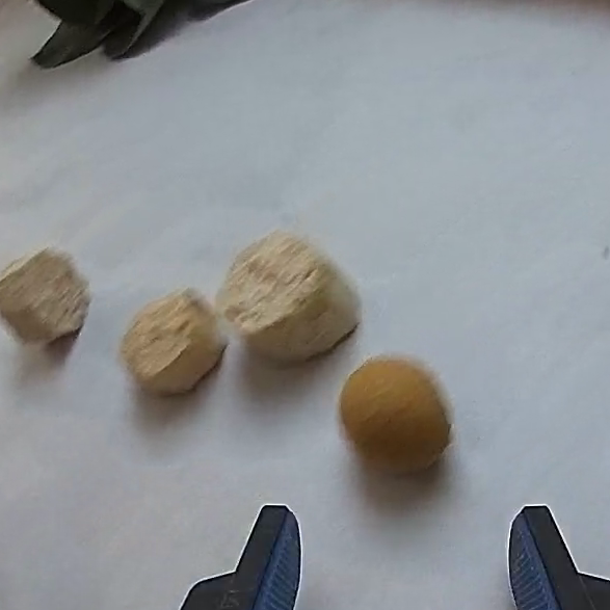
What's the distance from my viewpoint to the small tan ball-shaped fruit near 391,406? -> Approximately 13.0 centimeters.
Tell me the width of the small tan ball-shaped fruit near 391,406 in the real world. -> About 2.2 centimeters.
